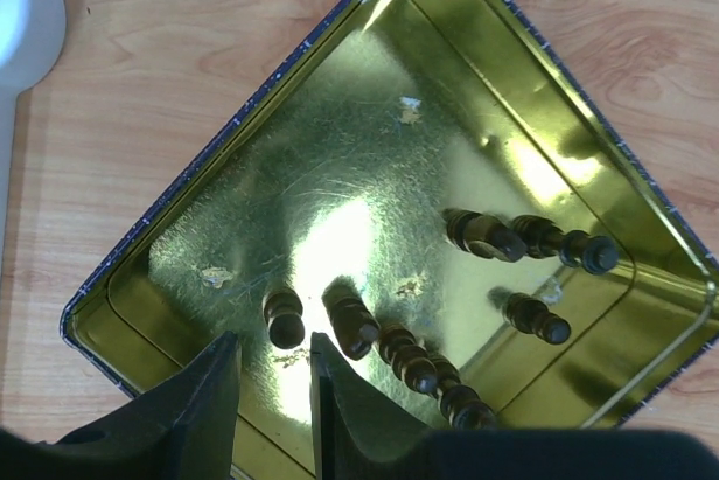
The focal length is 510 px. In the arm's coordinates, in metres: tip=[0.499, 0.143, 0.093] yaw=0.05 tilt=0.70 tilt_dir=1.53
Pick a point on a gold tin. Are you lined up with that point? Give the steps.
Gold tin: pixel (420, 116)
Going straight down, the gripper lands at: (270, 312)
Error right in the picture ~ 0.061 m
Error up in the picture ~ 0.074 m
Picture right, in the arm's axes = (cos(yaw), sin(yaw)) = (cos(0.05), sin(0.05)) = (0.999, 0.050)
Picture up, in the arm's axes = (-sin(yaw), cos(yaw)) = (-0.050, 0.999)
Move = error right * picture right + error up * picture up = 0.061 * (0.999, 0.050) + 0.074 * (-0.050, 0.999) = (0.057, 0.077) m
Goal = tip + move = (0.499, 0.143) + (0.057, 0.077) = (0.556, 0.220) m
Distance to move = sqrt(0.057**2 + 0.077**2) = 0.096 m
Lined up (within 0.02 m)? 0.096 >= 0.02, so no
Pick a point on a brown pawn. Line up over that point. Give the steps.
Brown pawn: pixel (482, 236)
Going straight down, the gripper lands at: (270, 312)
Error right in the picture ~ 0.076 m
Error up in the picture ~ 0.028 m
Picture right, in the arm's axes = (cos(yaw), sin(yaw)) = (cos(0.05), sin(0.05)) = (0.999, 0.050)
Picture up, in the arm's axes = (-sin(yaw), cos(yaw)) = (-0.050, 0.999)
Move = error right * picture right + error up * picture up = 0.076 * (0.999, 0.050) + 0.028 * (-0.050, 0.999) = (0.075, 0.032) m
Goal = tip + move = (0.499, 0.143) + (0.075, 0.032) = (0.574, 0.175) m
Distance to move = sqrt(0.075**2 + 0.032**2) = 0.082 m
Lined up already (within 0.02 m)? 0.082 >= 0.02, so no
